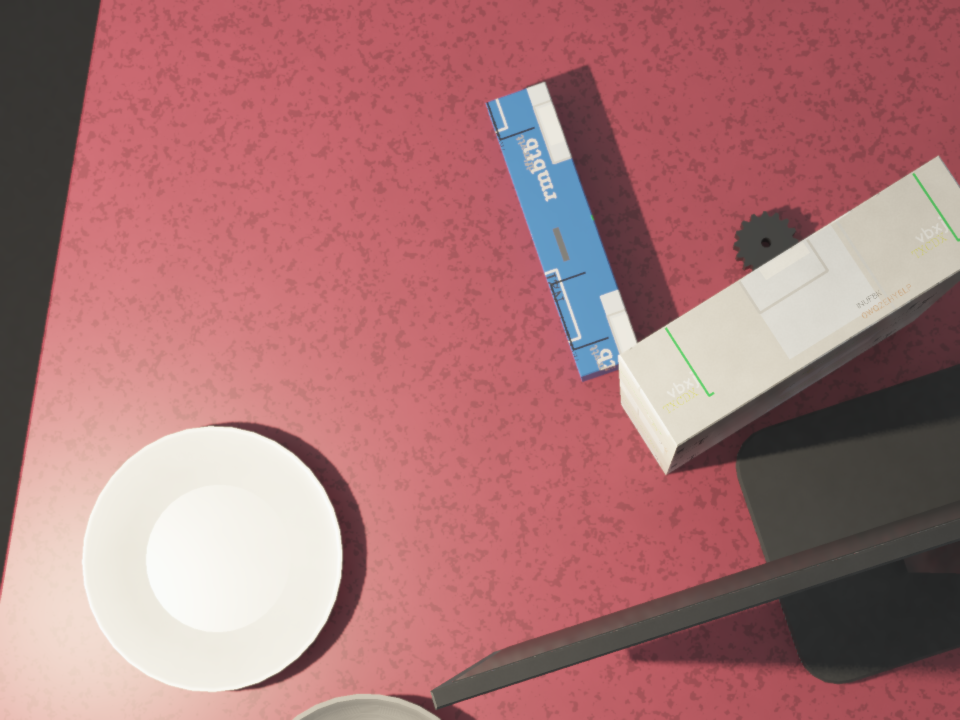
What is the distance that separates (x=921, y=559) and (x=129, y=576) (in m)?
0.51

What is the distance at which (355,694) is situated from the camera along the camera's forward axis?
46.08 inches

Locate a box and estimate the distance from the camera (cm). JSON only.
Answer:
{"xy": [795, 318], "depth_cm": 92.1}

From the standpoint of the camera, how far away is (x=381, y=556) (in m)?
1.21

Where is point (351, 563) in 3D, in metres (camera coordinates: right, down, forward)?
(-0.084, 0.134, 1.211)

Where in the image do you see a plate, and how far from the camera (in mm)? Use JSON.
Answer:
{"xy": [212, 559], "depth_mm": 1215}

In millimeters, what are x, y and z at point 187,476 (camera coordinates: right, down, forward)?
(-193, 77, 1218)

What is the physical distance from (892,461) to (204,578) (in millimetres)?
453

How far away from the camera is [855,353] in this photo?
114.0cm

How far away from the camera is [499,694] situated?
3.917ft

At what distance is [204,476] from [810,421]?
1.304 ft

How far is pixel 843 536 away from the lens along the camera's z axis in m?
1.18

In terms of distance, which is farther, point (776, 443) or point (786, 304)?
point (776, 443)

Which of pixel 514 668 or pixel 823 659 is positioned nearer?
pixel 514 668

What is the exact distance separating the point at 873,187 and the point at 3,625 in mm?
644

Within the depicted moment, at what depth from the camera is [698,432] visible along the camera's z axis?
3.016ft

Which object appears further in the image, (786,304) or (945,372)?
(945,372)

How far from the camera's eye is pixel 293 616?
1198 millimetres

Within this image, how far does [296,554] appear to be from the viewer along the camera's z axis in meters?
1.21
